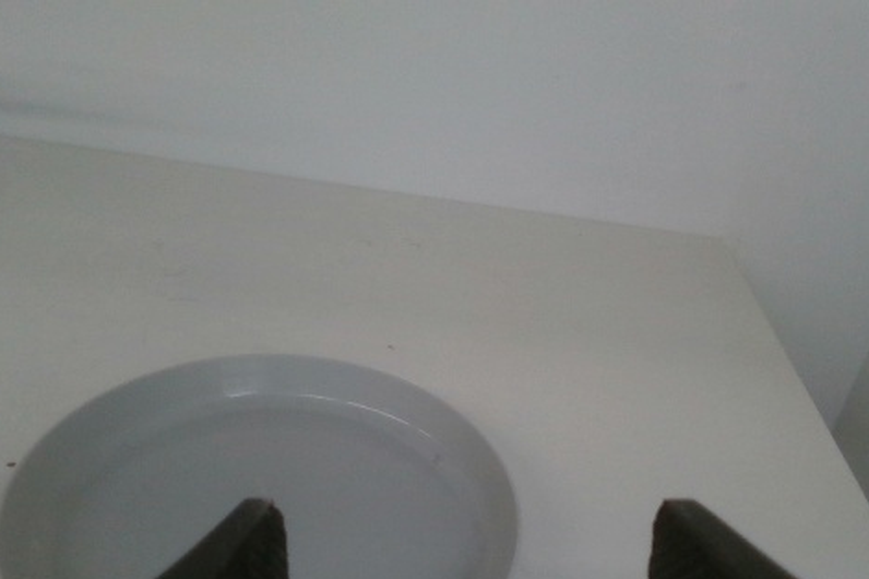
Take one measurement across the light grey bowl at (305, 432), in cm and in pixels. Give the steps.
Real size ≈ 18.8 cm
Edges: (10, 490), (516, 525)
Apparent size = √((516 - 10)² + (525 - 490)²) = 507 px
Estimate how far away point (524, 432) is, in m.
0.401
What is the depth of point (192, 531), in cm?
31.5
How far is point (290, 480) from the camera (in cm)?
34.6
